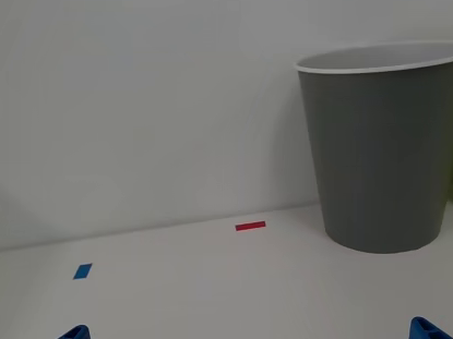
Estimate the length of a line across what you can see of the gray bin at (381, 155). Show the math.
True size: about 28.2 cm
Edges: (386, 45), (404, 252)
Apparent size = sqrt((404 - 386)^2 + (252 - 45)^2) = 208 px
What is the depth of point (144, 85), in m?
0.591
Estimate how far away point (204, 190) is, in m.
0.662
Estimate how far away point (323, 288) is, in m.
0.488
